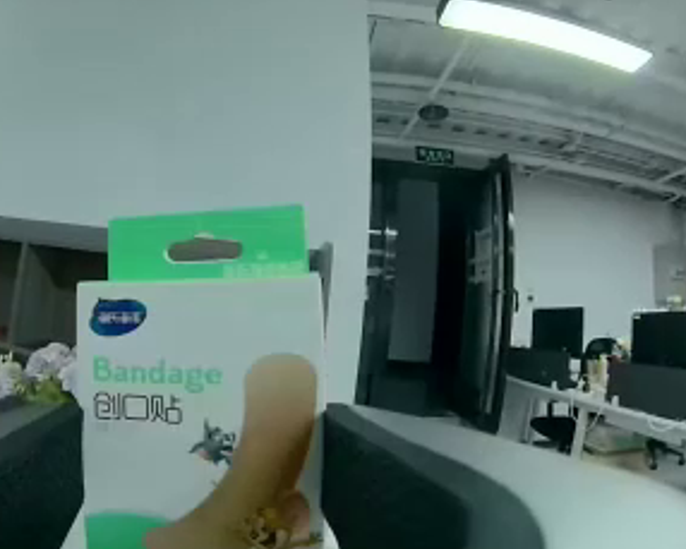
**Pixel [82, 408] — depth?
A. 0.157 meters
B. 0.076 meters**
B

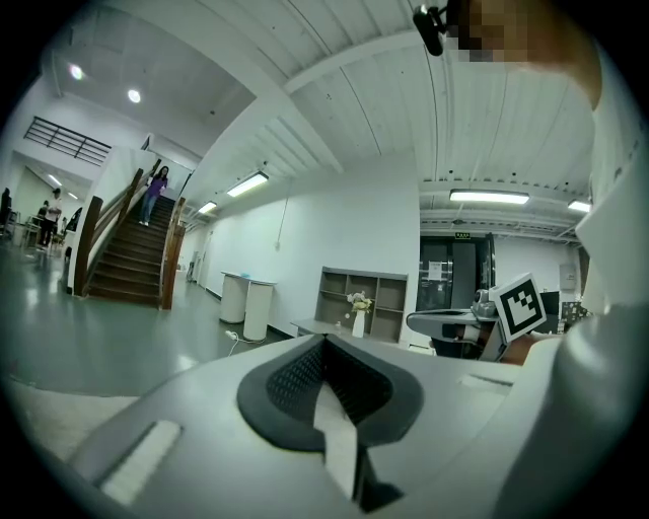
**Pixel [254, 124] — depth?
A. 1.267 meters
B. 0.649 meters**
A

